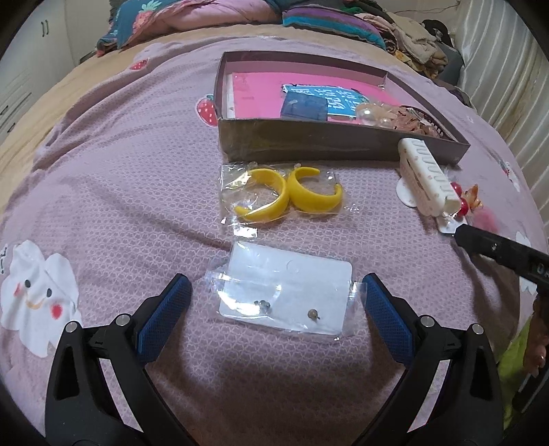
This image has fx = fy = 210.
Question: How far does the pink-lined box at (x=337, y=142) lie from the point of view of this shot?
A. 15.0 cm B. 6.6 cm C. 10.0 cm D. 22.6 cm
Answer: A

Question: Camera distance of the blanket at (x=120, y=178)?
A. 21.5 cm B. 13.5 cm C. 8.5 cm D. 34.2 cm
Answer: B

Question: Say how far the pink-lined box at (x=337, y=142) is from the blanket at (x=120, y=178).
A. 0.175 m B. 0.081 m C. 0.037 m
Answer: A

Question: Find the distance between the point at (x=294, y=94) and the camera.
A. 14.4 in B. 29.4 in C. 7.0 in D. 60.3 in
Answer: C

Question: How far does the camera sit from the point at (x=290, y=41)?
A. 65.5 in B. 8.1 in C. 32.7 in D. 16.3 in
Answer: D

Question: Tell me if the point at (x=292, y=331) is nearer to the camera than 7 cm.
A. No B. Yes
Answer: A

